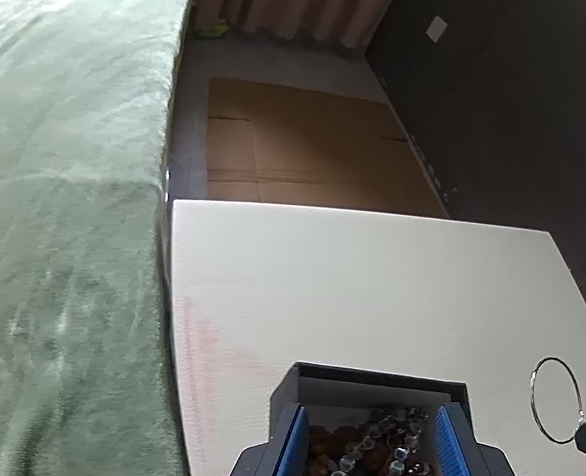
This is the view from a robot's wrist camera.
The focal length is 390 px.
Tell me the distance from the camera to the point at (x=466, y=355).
Roughly 28.3 cm.
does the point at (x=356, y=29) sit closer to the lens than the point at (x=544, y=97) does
Nope.
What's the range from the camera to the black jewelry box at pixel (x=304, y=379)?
Roughly 18.6 cm.
